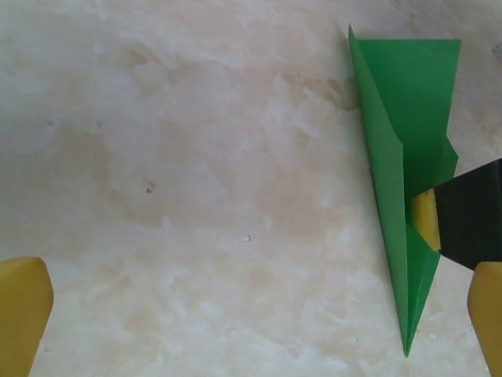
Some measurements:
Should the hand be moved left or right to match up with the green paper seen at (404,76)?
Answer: right
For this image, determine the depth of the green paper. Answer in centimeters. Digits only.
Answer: 29.6
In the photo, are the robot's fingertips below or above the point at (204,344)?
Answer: above
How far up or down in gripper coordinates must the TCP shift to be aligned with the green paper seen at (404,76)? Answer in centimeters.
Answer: down: 2.5
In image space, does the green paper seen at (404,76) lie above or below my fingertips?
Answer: above
